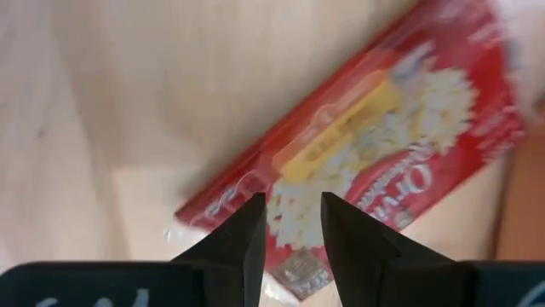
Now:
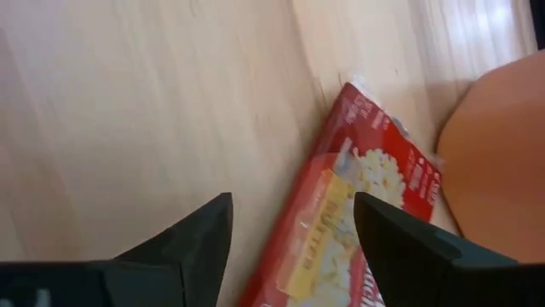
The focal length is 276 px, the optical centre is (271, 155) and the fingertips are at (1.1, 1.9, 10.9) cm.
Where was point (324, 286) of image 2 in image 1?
[322, 181]
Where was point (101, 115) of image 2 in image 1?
out of view
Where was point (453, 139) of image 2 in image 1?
out of view
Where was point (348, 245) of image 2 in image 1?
[366, 157]
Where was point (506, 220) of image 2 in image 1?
out of view
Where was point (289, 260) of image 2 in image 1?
[293, 146]
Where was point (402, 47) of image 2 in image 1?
out of view
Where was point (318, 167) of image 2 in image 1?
[373, 62]
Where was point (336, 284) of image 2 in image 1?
[337, 183]
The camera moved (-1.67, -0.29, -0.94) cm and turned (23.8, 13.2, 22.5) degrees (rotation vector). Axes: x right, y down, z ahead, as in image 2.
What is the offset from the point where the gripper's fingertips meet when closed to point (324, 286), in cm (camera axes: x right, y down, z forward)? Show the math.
In image 1: (322, 181)
Lens distortion: small
With the camera's turn undone = (322, 181) rotated by (-23.8, -13.2, -22.5) degrees = (292, 292)
Parallax in x = 292 − 324 = -32 px
Pixels from centre = 292 − 271 = 21 px
Depth = (focal length × move right − pixels from centre × move ahead) ÷ parallax = (276 × (-1.67) − 21 × (-0.94)) ÷ (-32) = (-460.92 − (-19.74)) ÷ (-32) = -441.18 ÷ (-32) = 13.8 cm
Right of the camera = (x − centre x) × depth ÷ focal length = (324 − 271) × 13.8 ÷ 276 = 2.7 cm
Down from the camera = (y − centre y) × depth ÷ focal length = (286 − 155) × 13.8 ÷ 276 = 6.6 cm
From the fingertips = (right, down, depth) − fingertips = (2.7, 6.6, 13.8) − (1.1, 1.9, 10.9) = (1.6, 4.7, 2.9) cm
Is that point where the fingertips would close? no
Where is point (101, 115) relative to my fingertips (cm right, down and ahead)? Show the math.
In image 1: out of view, so can't triangulate
Depth by eye ≈ 9.9 cm
Right of the camera = (x − centre x) × depth ÷ focal length = (101 − 271) × 9.9 ÷ 276 = -6.1 cm
Down from the camera = (y − centre y) × depth ÷ focal length = (115 − 155) × 9.9 ÷ 276 = -1.4 cm
From the fingertips = (right, down, depth) − fingertips = (-6.1, -1.4, 9.9) − (1.1, 1.9, 10.9) = (-7.2, -3.3, -1.0) cm
Is that point where the fingertips would close? no
